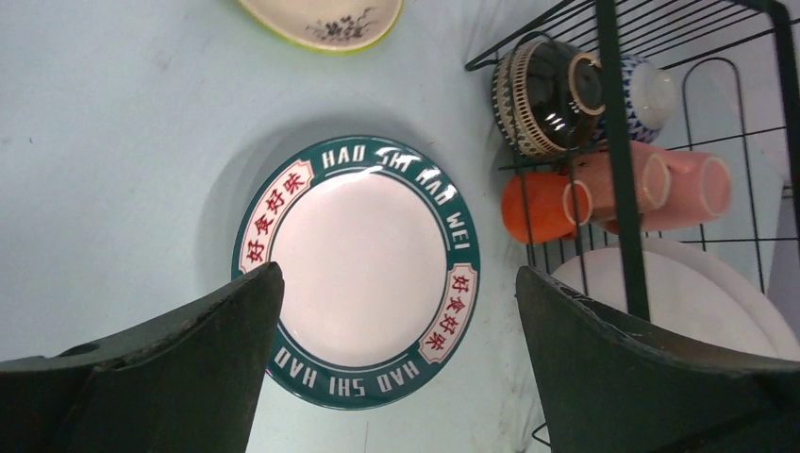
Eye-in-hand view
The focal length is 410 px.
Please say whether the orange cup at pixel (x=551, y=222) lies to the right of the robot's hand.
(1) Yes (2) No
(1)
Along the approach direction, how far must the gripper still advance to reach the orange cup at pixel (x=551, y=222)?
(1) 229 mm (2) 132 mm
(2)
